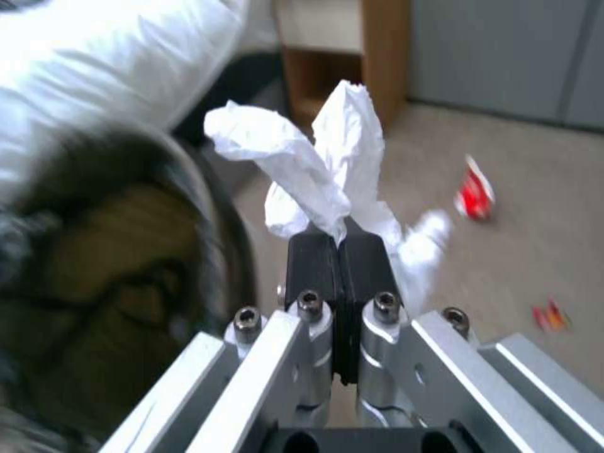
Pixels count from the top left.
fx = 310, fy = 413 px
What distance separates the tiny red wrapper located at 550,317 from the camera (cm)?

67.6

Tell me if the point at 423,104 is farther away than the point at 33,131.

Yes

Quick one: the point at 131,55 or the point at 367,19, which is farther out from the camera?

point at 367,19

